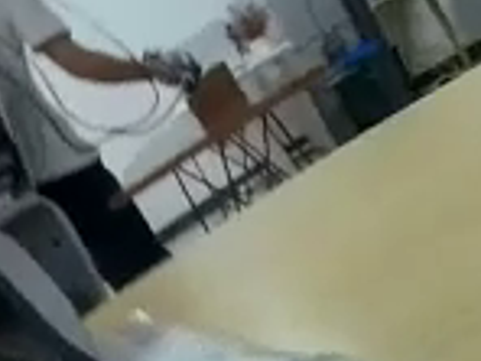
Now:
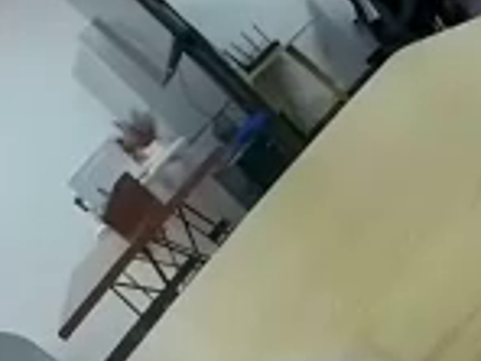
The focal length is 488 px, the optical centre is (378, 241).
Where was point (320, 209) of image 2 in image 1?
[412, 183]
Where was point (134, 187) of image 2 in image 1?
[227, 78]
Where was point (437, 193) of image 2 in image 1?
out of view
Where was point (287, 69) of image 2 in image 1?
[414, 7]
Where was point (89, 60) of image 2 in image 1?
out of view
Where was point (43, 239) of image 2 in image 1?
[127, 96]
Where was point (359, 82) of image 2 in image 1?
out of view
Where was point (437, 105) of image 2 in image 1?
out of view
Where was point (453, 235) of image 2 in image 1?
out of view
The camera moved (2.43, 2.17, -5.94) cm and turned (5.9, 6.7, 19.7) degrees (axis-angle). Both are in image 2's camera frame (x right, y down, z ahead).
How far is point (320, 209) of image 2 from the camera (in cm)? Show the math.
Match in image 1: (412, 183)
Lens distortion: small
With the camera's turn undone = (412, 183) rotated by (-5.9, -6.7, -19.7) degrees = (343, 234)
Parallax in y = 234 − 209 = 25 px
Pixels from centre = 234 − 241 = -7 px
Depth = (focal length × move down − pixels from centre × move ahead) / parallax = (488 × 2.17 − (-7) × (-5.94)) / 25 = (1058.96 − 41.58) / 25 = 1017.38 / 25 = 40.7 cm
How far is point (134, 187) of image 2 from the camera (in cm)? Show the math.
Match in image 1: (227, 78)
Lens distortion: too large to triangulate
Estimated depth ≈ 138.7 cm
